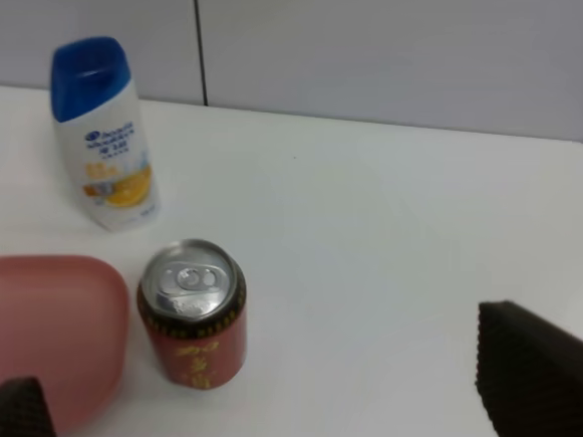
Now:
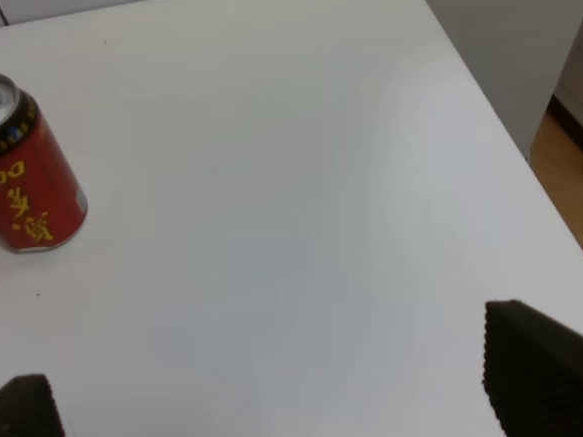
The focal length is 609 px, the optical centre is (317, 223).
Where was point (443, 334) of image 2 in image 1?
out of view
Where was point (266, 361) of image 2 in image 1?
out of view
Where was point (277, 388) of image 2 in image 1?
out of view
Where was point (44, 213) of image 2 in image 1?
[213, 371]
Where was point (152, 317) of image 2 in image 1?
out of view
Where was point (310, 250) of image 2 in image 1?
out of view
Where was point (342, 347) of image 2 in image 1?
out of view
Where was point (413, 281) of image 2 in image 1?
out of view
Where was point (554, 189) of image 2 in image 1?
out of view
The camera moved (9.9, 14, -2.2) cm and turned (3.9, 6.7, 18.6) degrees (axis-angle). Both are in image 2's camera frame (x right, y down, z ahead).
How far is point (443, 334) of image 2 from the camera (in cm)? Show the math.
Same point in image 1: out of view, so can't triangulate
Depth by eye ≈ 35.5 cm
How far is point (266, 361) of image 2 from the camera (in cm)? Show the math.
Same point in image 1: out of view, so can't triangulate
Depth by eye ≈ 34.5 cm
